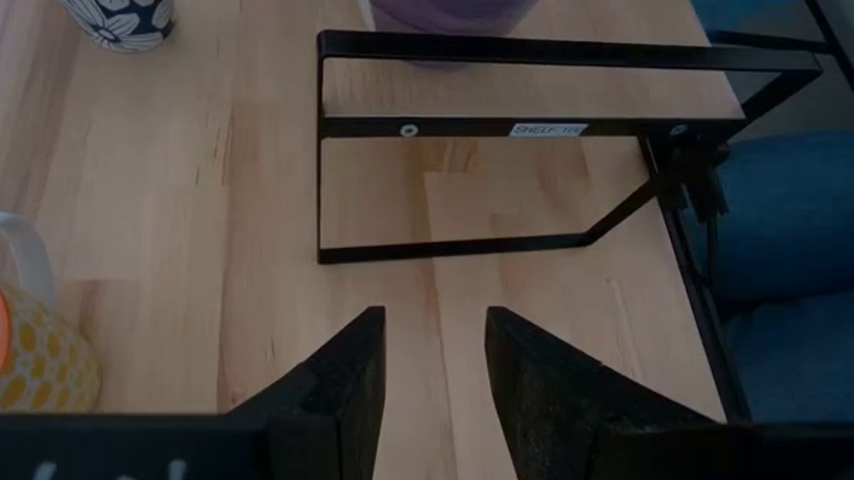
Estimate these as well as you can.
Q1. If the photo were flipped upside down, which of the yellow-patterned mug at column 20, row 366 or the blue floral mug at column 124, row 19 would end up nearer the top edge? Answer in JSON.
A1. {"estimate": "the yellow-patterned mug"}

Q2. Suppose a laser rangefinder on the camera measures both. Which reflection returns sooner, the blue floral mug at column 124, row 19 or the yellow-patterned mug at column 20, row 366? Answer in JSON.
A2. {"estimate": "the yellow-patterned mug"}

